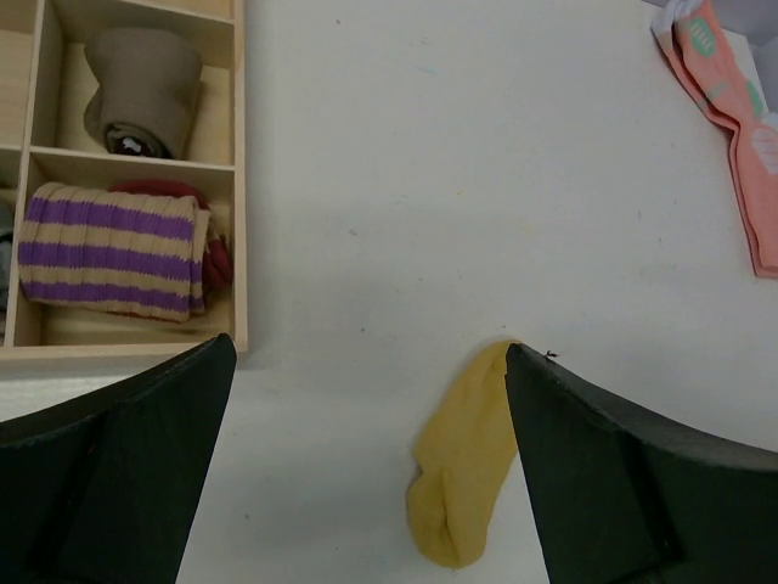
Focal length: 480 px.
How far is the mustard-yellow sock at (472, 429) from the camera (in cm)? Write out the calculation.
Physical size ≈ 16.5 cm
Endpoints: (429, 558), (502, 342)
Apparent size = √((502 - 429)² + (558 - 342)²) = 228 px
Distance from the camera = focal length · physical size / apparent size = 480 · 16.5 / 228 = 34.7 cm
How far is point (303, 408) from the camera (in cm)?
31.9
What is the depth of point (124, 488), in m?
0.089
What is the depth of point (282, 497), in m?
0.302
